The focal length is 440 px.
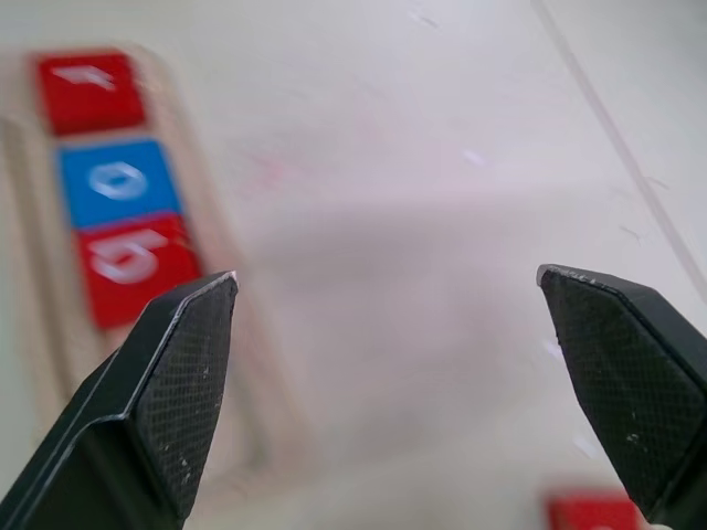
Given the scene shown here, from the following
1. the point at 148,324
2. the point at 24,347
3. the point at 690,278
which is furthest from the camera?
the point at 690,278

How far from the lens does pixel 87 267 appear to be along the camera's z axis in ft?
0.395

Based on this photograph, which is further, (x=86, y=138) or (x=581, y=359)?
(x=86, y=138)

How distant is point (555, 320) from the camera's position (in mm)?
99

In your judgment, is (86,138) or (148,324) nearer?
(148,324)

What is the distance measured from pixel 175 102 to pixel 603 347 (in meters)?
0.155

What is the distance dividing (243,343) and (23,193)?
3.06 inches

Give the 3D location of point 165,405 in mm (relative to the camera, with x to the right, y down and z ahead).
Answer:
(-27, 21, 64)

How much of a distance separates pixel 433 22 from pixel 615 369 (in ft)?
0.667

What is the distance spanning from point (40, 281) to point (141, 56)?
96mm

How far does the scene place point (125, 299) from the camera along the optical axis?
119 millimetres

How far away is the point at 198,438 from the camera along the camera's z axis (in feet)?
0.246

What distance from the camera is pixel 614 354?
7.4 cm

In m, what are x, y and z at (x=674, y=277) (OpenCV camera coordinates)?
(0.137, 0.005, 0.181)

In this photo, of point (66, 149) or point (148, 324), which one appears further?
point (66, 149)

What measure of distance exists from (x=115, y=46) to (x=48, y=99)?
3.6cm

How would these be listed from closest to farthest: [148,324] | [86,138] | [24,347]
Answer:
1. [148,324]
2. [24,347]
3. [86,138]

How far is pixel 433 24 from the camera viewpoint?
0.219 m

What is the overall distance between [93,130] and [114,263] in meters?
0.052

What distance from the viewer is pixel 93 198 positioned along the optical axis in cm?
13.0

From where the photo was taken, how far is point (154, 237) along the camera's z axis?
5.08 inches

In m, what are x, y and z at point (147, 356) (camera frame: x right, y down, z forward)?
(-0.029, 0.013, 0.063)

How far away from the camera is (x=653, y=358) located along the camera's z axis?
0.065m
